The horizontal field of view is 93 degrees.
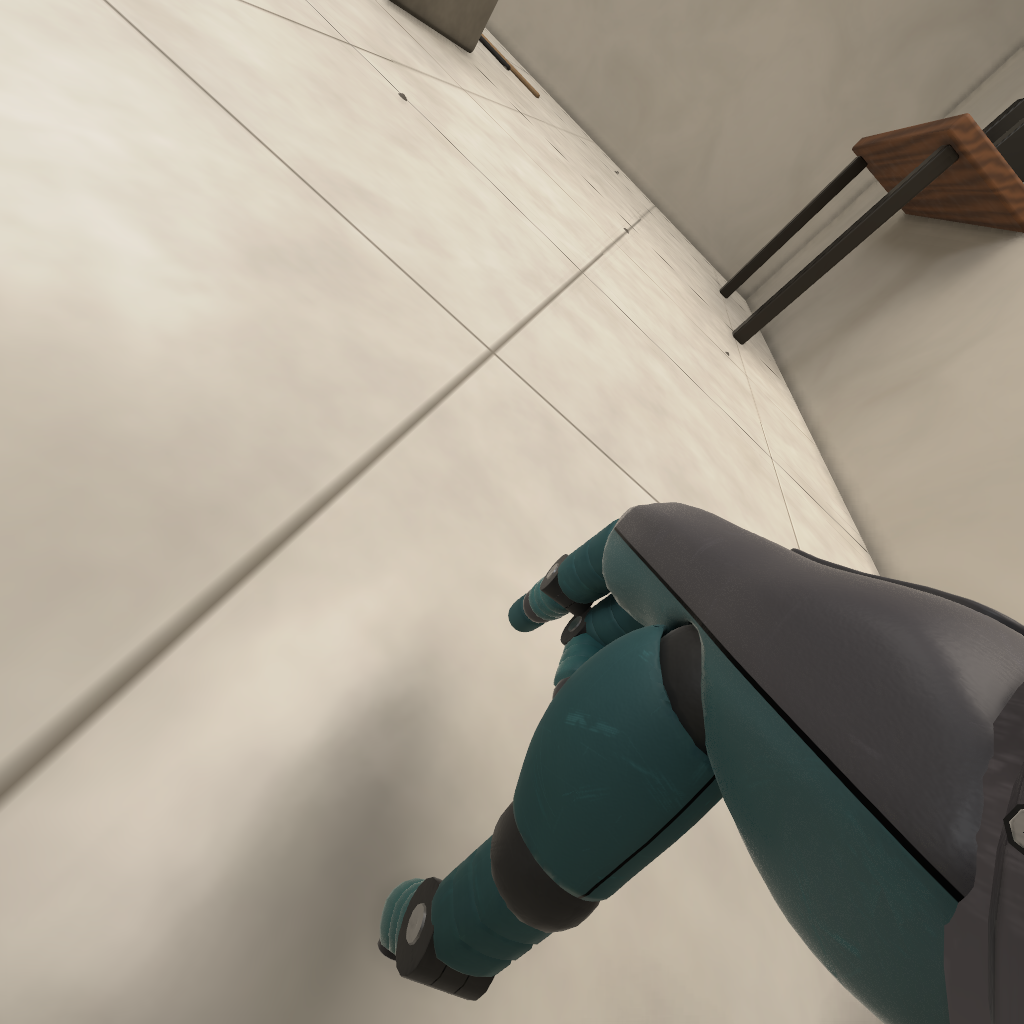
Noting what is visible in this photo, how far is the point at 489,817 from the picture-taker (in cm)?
20.5

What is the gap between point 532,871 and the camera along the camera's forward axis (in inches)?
3.31

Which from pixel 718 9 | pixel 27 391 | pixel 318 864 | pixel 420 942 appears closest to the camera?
pixel 420 942

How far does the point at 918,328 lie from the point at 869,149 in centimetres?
89.1

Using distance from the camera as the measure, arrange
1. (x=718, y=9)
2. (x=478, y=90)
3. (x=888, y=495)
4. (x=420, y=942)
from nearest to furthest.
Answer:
1. (x=420, y=942)
2. (x=888, y=495)
3. (x=478, y=90)
4. (x=718, y=9)

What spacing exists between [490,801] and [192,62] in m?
0.616

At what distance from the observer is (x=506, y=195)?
83.1 centimetres

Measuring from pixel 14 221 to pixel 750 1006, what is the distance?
0.508 metres

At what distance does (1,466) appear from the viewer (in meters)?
0.170

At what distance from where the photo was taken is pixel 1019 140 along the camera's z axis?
140.5 centimetres

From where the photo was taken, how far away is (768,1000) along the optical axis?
23.8 centimetres

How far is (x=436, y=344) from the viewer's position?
0.402 metres

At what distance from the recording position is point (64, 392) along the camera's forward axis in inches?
7.77

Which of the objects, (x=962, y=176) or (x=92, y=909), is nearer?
(x=92, y=909)

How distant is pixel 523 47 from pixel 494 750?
3.642 meters

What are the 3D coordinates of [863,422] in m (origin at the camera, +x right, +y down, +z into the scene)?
(0.932, -0.237, 1.287)

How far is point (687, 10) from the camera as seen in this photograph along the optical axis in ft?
7.980

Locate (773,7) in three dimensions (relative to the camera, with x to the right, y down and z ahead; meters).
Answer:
(1.265, -2.440, 2.346)

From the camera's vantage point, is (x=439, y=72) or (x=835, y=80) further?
(x=835, y=80)

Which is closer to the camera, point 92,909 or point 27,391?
point 92,909

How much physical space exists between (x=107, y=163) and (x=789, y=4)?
3.404 meters

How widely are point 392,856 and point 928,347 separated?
5.529 feet

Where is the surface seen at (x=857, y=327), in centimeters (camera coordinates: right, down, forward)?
(118.3, -63.2, 166.0)
